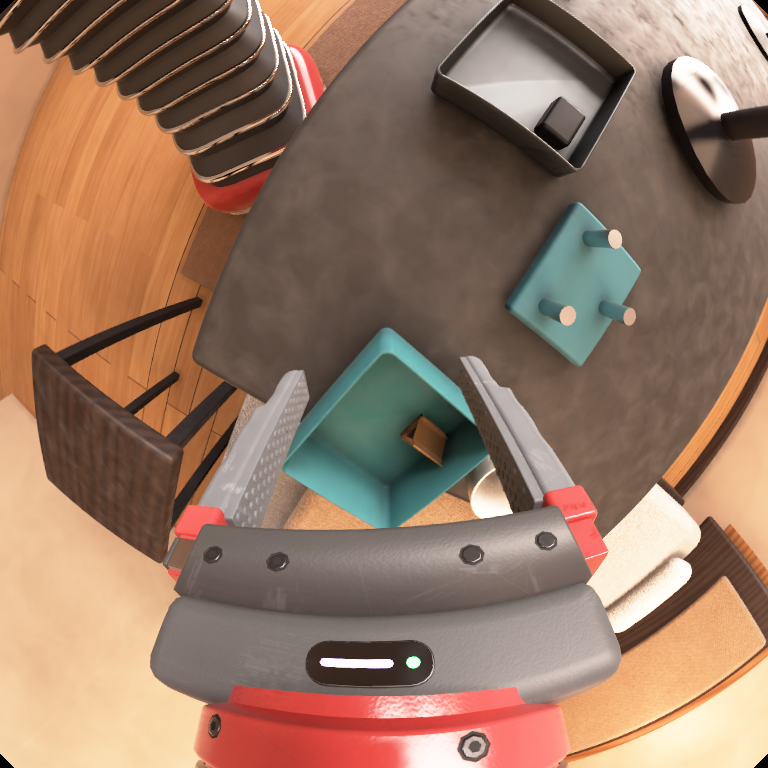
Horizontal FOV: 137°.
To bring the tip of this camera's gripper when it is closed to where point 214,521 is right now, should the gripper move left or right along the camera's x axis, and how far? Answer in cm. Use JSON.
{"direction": "left", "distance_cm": 4.4}

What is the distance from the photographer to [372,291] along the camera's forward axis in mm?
343

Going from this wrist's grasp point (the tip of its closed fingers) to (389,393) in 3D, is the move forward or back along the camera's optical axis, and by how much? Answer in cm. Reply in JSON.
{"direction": "forward", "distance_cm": 22.0}

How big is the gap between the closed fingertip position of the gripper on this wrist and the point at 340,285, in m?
0.207

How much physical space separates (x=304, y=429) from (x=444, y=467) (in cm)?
16.9

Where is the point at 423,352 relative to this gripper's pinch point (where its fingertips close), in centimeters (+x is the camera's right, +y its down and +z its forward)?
(4.7, -3.3, 20.2)

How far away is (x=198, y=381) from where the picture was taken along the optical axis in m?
1.214

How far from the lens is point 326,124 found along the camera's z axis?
10.46 inches

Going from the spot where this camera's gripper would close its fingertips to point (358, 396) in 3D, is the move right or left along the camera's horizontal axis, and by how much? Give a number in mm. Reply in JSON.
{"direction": "left", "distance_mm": 30}

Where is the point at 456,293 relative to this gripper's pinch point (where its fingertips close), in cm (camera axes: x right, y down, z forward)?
(8.2, -9.8, 17.5)

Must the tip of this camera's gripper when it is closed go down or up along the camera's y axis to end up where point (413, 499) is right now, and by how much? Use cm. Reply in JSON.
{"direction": "down", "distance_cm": 14.5}

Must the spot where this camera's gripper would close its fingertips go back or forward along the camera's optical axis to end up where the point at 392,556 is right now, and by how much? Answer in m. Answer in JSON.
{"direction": "back", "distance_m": 0.114}

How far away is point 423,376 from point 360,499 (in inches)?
7.54

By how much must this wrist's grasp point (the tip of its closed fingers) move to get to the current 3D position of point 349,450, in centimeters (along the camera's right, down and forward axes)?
(-4.5, 9.2, 25.4)

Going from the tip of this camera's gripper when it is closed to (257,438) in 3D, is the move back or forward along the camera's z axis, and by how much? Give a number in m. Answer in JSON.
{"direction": "back", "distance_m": 0.059}

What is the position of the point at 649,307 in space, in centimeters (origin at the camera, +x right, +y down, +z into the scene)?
(37.7, -10.8, 33.8)

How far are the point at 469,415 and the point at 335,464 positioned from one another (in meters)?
0.192

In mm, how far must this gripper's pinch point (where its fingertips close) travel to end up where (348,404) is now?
232

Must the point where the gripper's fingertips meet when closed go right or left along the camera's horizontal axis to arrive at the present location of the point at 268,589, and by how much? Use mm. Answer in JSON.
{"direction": "left", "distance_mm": 20}

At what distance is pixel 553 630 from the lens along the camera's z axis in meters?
0.035
